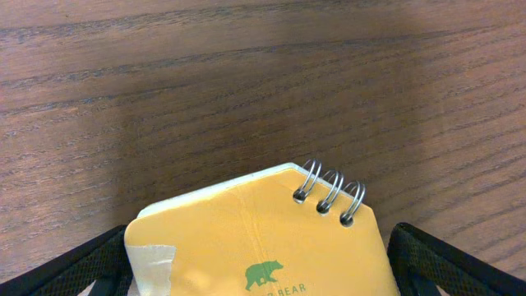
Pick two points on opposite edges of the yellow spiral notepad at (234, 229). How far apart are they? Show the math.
Physical span ≈ 7.6 cm
Endpoints: (126, 229), (377, 229)
Apparent span = 377 - 126 = 251 px
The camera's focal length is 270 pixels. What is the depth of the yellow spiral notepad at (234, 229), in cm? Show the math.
Distance from the camera = focal length × physical span / apparent span = 270 × 7.6 / 251 = 8.2 cm
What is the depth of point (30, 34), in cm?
9.6
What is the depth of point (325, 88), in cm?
10.3
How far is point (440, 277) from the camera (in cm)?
6.9
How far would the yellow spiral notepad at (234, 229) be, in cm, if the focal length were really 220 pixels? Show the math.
Distance from the camera = focal length × physical span / apparent span = 220 × 7.6 / 251 = 6.7 cm
